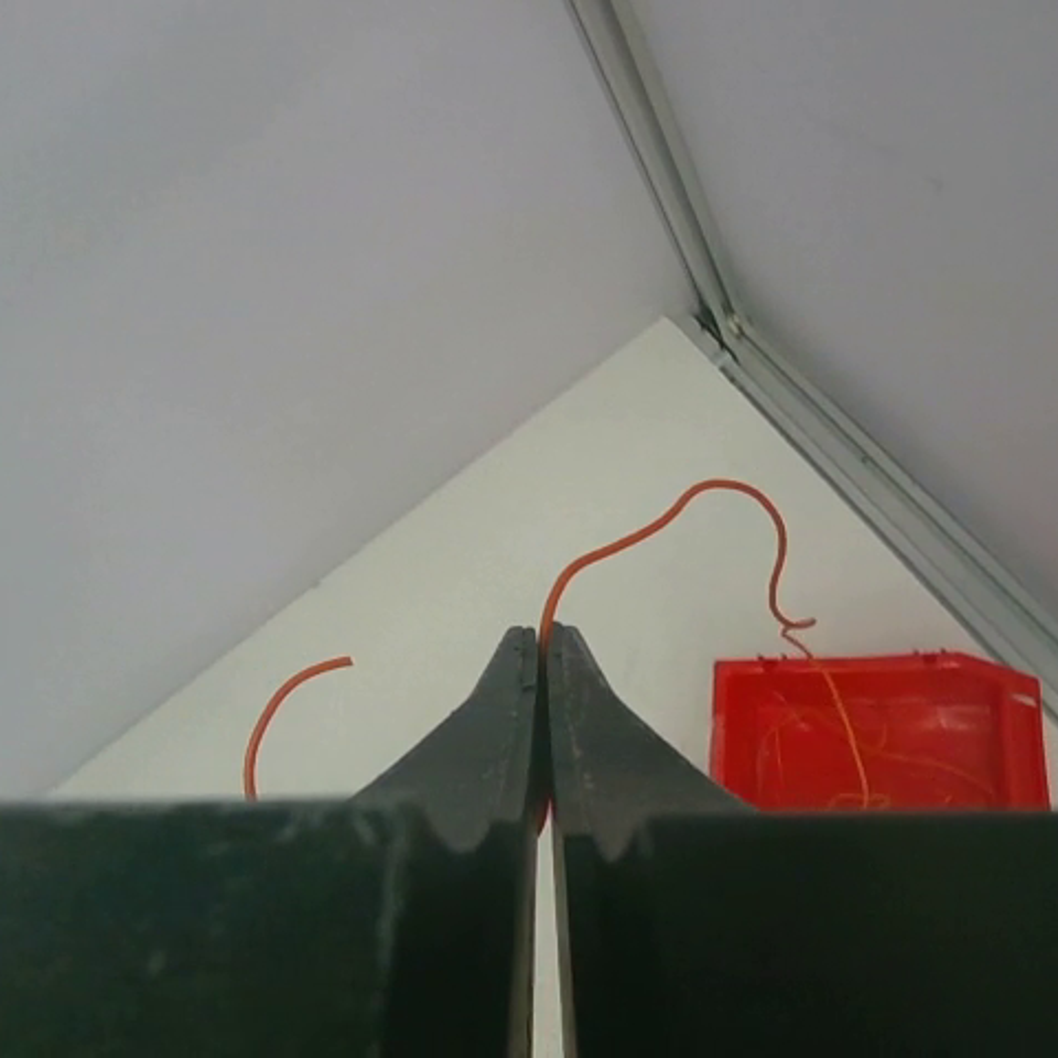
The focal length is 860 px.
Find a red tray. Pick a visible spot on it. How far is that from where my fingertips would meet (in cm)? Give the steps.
Where the fingertips would meet: pixel (543, 642), depth ≈ 14.9 cm
Red tray: pixel (948, 726), depth ≈ 52.8 cm
Ahead = object depth - fingertip depth = 52.8 - 14.9 = 37.9 cm
Right of the fingertips ≈ 24.7 cm
Down from the fingertips ≈ 9.7 cm
Distance = √(ahead² + right² + down²) = √(37.9² + 24.7² + 9.7²) = 46.3 cm
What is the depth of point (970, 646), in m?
0.548
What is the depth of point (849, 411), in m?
0.676
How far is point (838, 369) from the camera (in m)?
0.641
